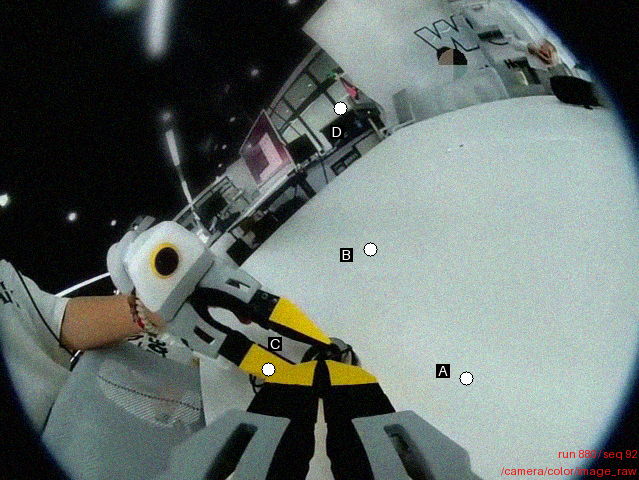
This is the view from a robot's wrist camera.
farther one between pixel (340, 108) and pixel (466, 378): pixel (340, 108)
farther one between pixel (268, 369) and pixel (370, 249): pixel (370, 249)
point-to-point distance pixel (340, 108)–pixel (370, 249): 3.433 metres
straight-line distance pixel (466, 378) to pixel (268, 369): 0.123 metres
